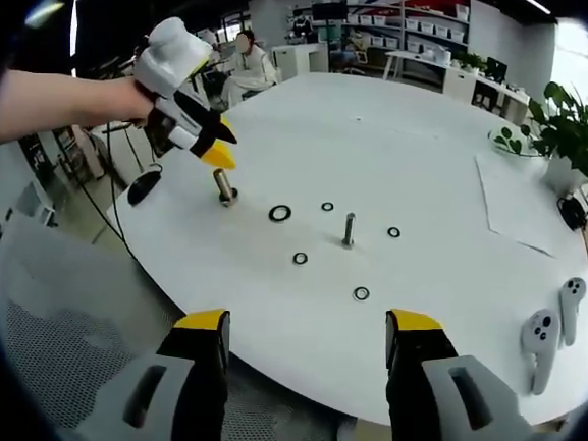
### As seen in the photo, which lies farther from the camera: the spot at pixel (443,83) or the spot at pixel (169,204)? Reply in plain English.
The spot at pixel (443,83) is farther.

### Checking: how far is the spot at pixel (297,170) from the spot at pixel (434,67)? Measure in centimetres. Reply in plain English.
roughly 534.4 centimeters

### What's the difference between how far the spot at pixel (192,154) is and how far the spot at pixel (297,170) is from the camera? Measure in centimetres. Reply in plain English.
12.0 centimeters more distance.

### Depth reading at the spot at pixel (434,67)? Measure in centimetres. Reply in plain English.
Roughly 313.6 centimeters from the viewpoint.

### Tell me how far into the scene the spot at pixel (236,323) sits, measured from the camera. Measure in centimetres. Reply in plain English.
About 23.4 centimeters from the camera.

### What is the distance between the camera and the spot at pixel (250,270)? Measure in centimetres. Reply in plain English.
28.1 centimeters, roughly.

